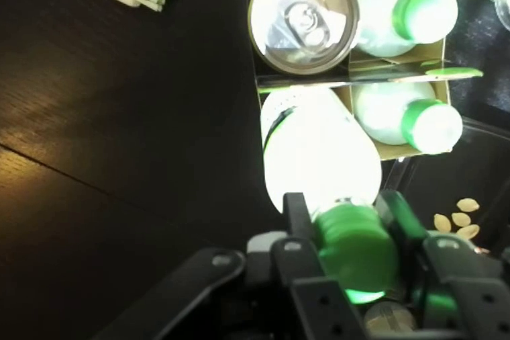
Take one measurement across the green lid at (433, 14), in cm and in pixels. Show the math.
Real size ≈ 2.9 cm
Edge pixels: (392, 14), (457, 14)
Apparent size = 457 - 392 = 65 px
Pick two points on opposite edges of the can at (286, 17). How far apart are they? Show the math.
Real size ≈ 5.5 cm
Edge pixels: (248, 17), (358, 17)
Apparent size = 358 - 248 = 110 px
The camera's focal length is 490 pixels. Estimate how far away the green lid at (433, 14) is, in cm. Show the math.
Distance = focal length · real size / apparent size = 490 · 2.9 / 65 = 21.9 cm
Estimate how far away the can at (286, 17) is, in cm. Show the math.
Distance = focal length · real size / apparent size = 490 · 5.5 / 110 = 24.5 cm
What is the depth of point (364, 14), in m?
0.269
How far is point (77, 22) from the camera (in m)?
0.390
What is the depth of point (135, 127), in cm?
41.5
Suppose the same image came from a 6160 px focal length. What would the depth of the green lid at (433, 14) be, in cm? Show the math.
Distance = focal length · real size / apparent size = 6160 · 2.9 / 65 = 274.8 cm
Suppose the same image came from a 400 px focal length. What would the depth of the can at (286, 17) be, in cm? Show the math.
Distance = focal length · real size / apparent size = 400 · 5.5 / 110 = 20.0 cm
